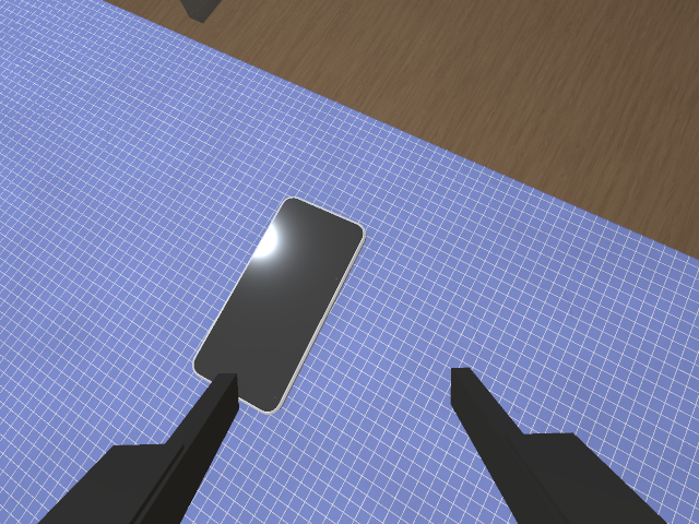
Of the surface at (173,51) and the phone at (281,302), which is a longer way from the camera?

The surface at (173,51).

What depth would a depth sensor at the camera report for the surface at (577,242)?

About 26.1 cm.

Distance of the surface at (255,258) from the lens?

I'd say 27.0 cm.

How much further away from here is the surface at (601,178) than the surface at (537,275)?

My estimate is 88.7 cm.

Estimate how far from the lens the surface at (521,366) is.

I'd say 24.2 cm.

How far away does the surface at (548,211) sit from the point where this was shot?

26.9 cm, roughly.

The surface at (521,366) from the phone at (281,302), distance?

approx 17.3 cm

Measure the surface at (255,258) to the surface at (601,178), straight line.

The distance is about 127.1 cm.

